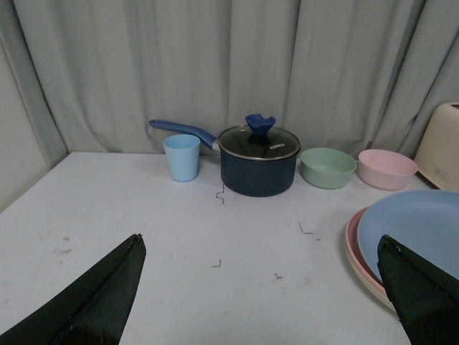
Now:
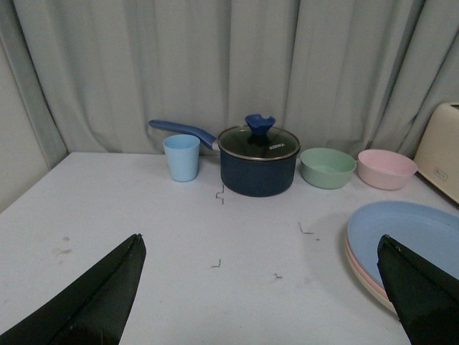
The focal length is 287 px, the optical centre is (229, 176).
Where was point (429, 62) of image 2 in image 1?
[429, 62]
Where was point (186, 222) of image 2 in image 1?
[186, 222]
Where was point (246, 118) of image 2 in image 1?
[246, 118]
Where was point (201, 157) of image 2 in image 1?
[201, 156]
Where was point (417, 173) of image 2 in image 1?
[417, 173]
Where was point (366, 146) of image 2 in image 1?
[367, 146]
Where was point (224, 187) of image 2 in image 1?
[224, 187]
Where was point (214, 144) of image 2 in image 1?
[215, 144]
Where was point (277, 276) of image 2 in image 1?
[277, 276]
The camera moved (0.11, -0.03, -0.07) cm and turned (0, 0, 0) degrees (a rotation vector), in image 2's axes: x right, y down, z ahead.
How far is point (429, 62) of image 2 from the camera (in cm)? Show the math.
In image 1: (429, 62)
Lens distortion: small
Without the rotation = (429, 62) rotated by (0, 0, 0) degrees = (429, 62)
Shift in x = 429 - 429 = 0 px, too small to triangulate
Estimated depth: about 56.4 cm
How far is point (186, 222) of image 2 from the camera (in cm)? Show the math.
In image 1: (186, 222)
Lens distortion: small
Without the rotation = (186, 222) rotated by (0, 0, 0) degrees = (186, 222)
Shift in x = 186 - 186 = 0 px, too small to triangulate
Estimated depth: about 50.8 cm
